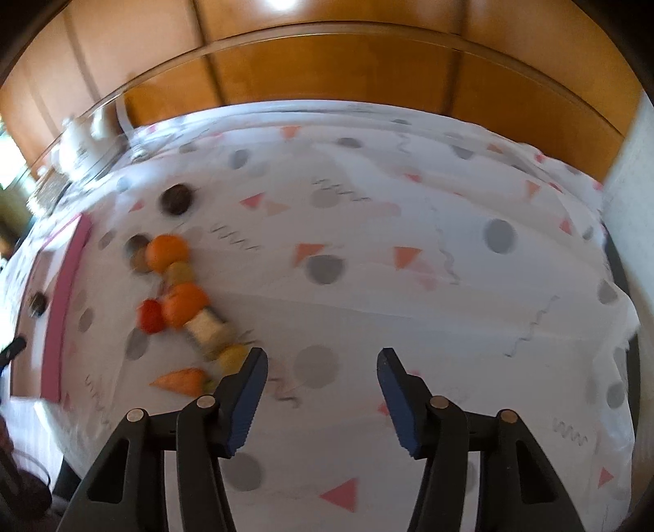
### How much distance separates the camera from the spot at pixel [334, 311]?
0.187 metres

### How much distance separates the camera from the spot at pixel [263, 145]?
0.278 metres

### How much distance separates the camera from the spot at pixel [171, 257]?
0.194 metres

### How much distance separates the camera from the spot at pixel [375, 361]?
0.167 metres

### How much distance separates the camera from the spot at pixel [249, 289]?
0.201 metres

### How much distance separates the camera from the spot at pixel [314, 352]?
0.174 metres

